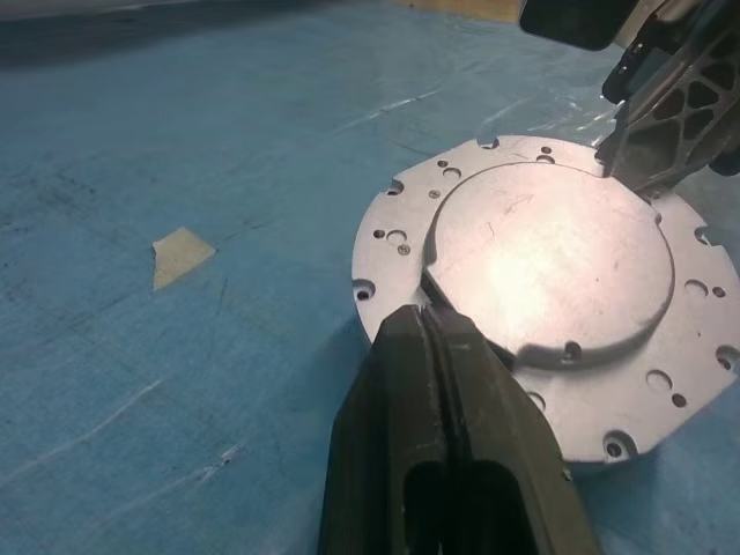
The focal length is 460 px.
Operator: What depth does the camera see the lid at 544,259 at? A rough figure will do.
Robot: 11 centimetres.
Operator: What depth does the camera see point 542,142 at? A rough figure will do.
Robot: 14 centimetres.
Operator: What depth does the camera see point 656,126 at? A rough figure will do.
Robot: 13 centimetres.
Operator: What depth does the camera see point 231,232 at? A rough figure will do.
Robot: 19 centimetres.
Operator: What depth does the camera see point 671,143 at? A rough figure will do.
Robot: 13 centimetres.
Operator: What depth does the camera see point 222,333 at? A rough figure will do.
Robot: 15 centimetres.
